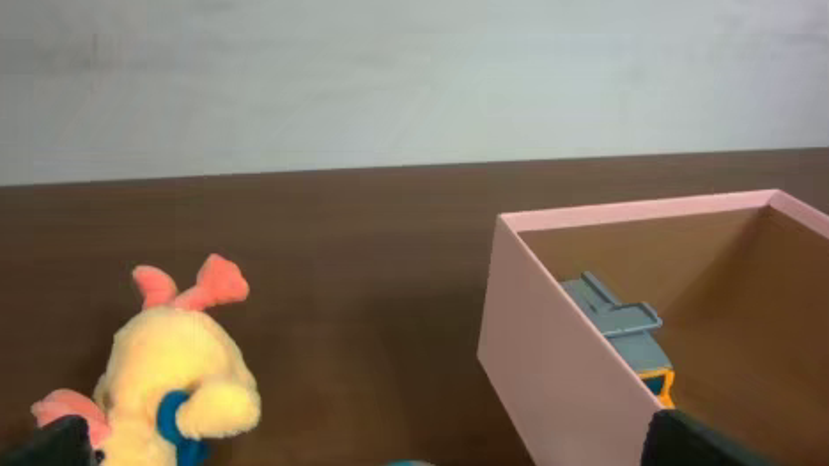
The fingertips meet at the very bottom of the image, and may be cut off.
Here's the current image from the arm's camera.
the plush at pixel x=174, y=390 L-R distance from jaws ... 9cm to the left
forward TCP travel left to the plush at pixel x=174, y=390 ... 14cm
